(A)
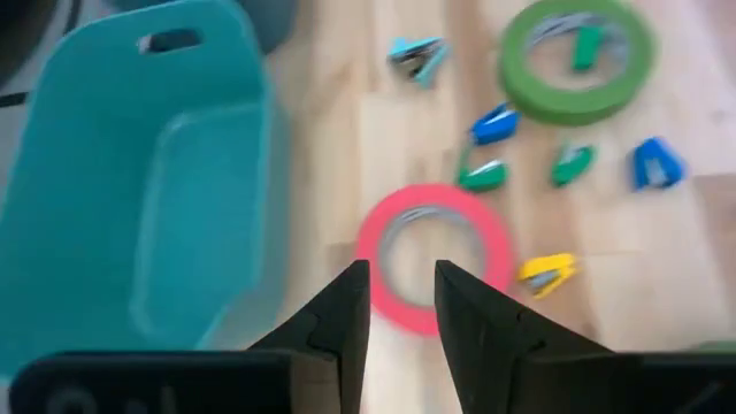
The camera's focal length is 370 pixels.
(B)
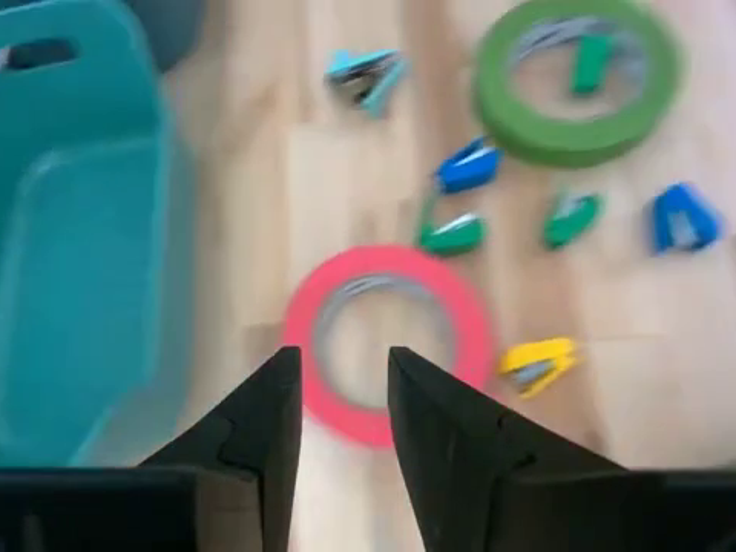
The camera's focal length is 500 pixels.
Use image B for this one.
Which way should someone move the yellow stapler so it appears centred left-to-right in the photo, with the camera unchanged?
Left

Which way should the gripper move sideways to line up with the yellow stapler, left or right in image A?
Right

